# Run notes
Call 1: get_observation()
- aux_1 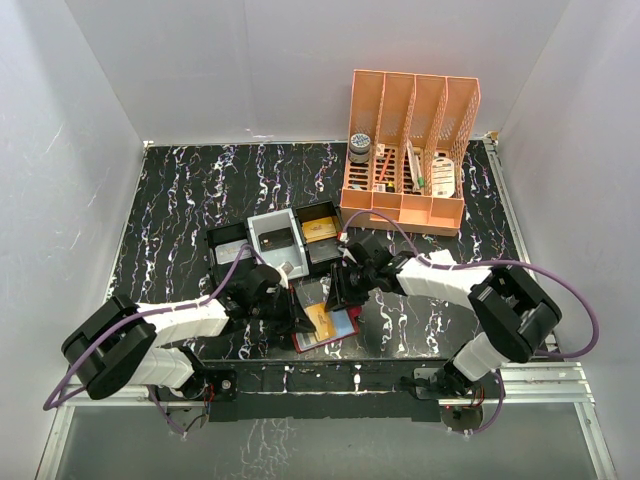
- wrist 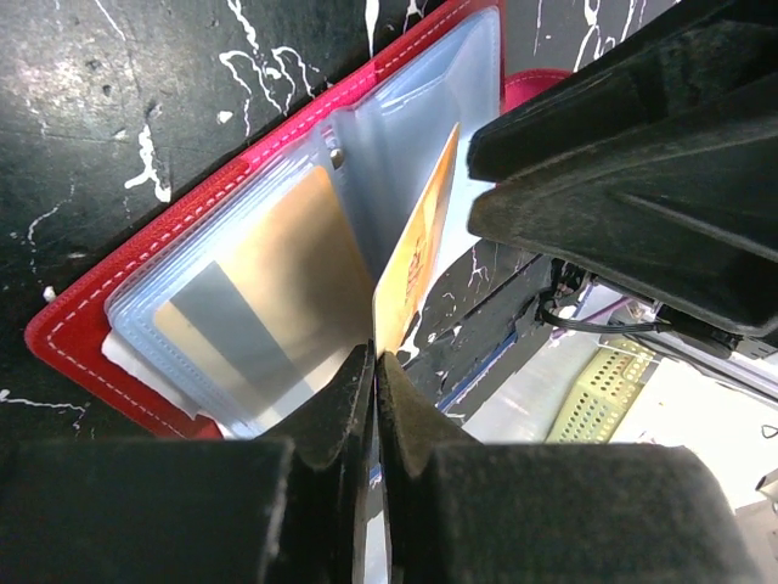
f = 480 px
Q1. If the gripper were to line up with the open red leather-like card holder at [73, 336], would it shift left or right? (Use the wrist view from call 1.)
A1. left

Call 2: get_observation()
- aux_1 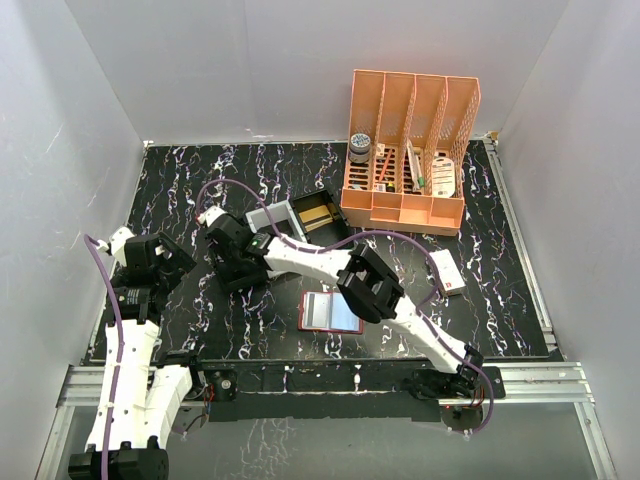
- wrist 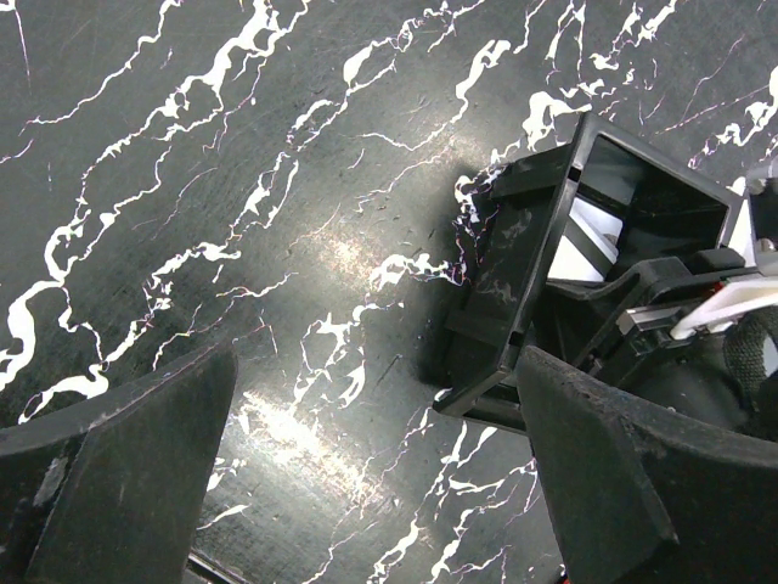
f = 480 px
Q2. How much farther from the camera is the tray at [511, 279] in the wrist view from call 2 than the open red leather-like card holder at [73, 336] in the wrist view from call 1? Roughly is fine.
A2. 170 mm

